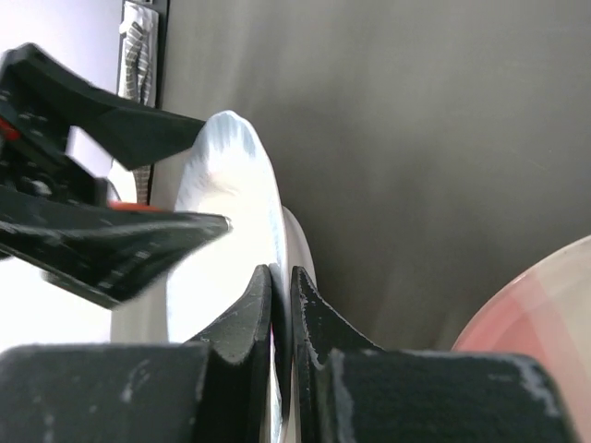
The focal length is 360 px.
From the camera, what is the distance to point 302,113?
213 mm

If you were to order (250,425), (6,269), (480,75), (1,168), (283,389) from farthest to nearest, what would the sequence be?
1. (6,269)
2. (1,168)
3. (480,75)
4. (283,389)
5. (250,425)

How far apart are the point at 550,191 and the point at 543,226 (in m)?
0.012

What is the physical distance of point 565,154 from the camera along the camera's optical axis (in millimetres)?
113

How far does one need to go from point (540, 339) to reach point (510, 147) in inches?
2.55

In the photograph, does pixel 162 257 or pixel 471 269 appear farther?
pixel 162 257

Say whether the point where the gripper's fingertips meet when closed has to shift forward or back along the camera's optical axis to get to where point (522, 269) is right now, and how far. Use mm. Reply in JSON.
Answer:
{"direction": "back", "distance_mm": 25}

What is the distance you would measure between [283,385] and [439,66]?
0.133 m

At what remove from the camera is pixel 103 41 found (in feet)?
1.854

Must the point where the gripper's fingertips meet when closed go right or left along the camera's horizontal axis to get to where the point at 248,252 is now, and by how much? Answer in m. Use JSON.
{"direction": "left", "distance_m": 0.026}

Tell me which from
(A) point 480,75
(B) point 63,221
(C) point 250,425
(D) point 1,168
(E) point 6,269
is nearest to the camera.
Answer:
(C) point 250,425

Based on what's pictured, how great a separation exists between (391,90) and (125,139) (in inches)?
7.38

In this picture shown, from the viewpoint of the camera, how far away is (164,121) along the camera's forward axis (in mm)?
250

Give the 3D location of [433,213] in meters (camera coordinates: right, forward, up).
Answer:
(0.057, 0.149, 0.005)

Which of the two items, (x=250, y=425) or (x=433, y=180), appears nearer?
(x=250, y=425)

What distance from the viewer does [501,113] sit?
0.417 ft

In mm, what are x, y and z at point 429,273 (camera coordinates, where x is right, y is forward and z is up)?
(56, 152, -21)

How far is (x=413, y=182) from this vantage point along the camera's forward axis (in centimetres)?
15.6

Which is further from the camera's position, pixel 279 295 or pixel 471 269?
pixel 471 269

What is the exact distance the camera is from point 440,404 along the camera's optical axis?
31 mm

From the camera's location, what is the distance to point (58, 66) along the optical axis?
220 mm

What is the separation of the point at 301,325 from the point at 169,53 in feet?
1.267

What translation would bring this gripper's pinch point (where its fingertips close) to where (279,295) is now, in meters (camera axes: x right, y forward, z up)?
(-0.001, -0.035, -0.002)

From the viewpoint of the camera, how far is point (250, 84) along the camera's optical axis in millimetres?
257

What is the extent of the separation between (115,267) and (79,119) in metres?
0.108

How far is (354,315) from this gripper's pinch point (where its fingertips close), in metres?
0.057

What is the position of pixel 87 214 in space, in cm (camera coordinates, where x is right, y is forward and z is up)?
(-10.0, 17.2, 0.5)
